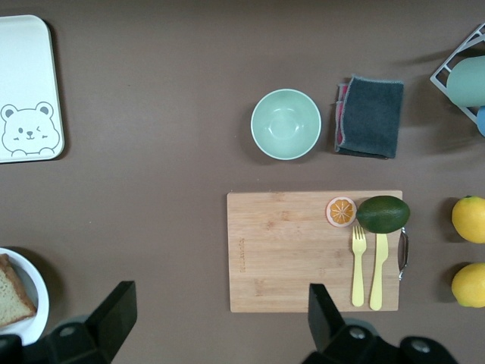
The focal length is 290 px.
To line the gripper up with the green bowl at pixel column 285, row 119 in its own frame, it must move 13.3 centimeters up.
Ignoring sideways offset, the cutting board at pixel column 285, row 246 is ahead of the fingertips along the gripper's pointing direction by 38.8 centimeters.
In the photo, the orange slice at pixel column 341, row 208 is found to the right of the gripper.
To line the gripper up with the green bowl at pixel column 285, row 119, it needs to move 8.9 centimeters to the right.
The remaining forward travel before the fingers are even with the orange slice at pixel column 341, row 208 is 38.0 centimeters.
